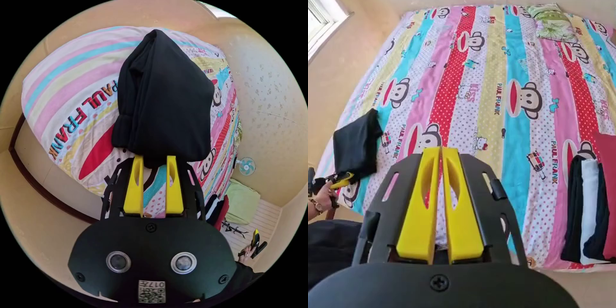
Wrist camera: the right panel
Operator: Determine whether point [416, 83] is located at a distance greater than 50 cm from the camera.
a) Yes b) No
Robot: a)
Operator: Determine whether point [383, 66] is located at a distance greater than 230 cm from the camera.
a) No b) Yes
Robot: a)
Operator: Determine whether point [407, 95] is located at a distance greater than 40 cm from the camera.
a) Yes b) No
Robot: a)
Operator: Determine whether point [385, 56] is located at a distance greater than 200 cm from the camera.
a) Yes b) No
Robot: b)
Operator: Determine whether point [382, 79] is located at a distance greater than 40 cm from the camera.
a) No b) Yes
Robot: b)
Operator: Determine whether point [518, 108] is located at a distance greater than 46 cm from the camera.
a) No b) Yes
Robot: b)
